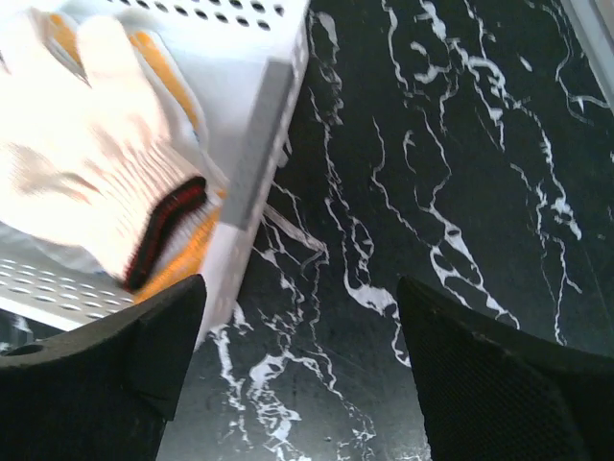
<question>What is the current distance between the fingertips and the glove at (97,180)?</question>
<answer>138 mm</answer>
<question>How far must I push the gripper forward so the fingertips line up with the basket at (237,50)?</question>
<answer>189 mm</answer>
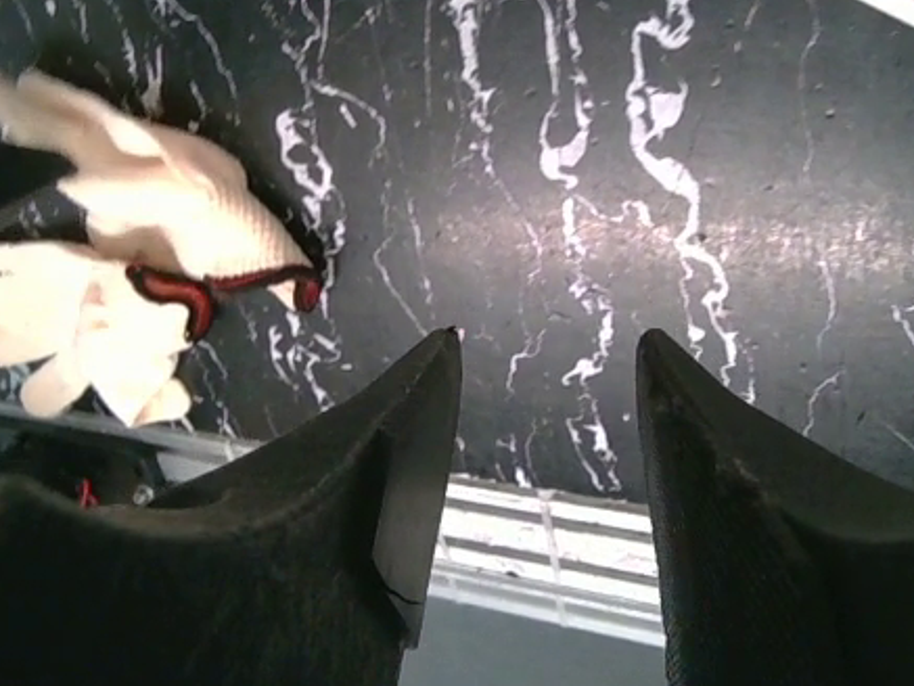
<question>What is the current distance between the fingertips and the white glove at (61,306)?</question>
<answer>445 mm</answer>
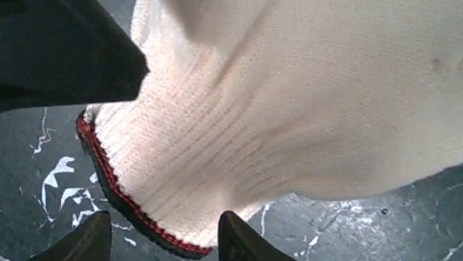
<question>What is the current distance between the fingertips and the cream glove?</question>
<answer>77 mm</answer>
